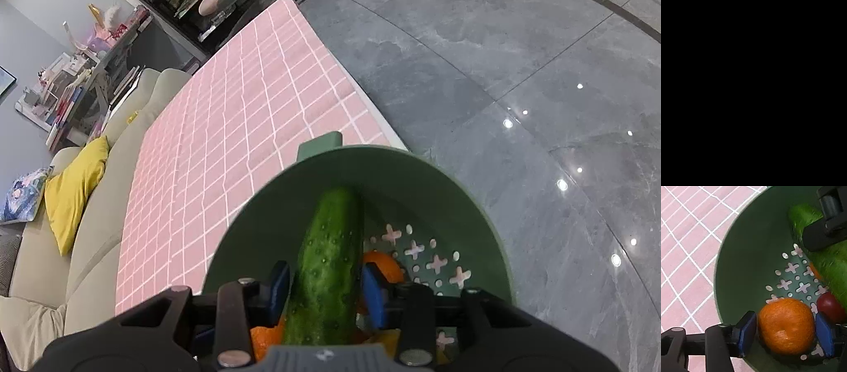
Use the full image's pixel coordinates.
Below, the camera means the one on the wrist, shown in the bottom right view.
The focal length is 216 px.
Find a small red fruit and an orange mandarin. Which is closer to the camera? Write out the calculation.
Small red fruit: pixel (829, 305), depth ≈ 18.1 cm
Orange mandarin: pixel (786, 325), depth ≈ 13.8 cm
Compare the depths: 13.8 < 18.1
Closer to the camera: orange mandarin
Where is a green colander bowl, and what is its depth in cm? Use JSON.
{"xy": [738, 258], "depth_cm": 18.1}
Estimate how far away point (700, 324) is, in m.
0.230
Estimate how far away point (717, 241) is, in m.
0.281
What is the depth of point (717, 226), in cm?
29.5
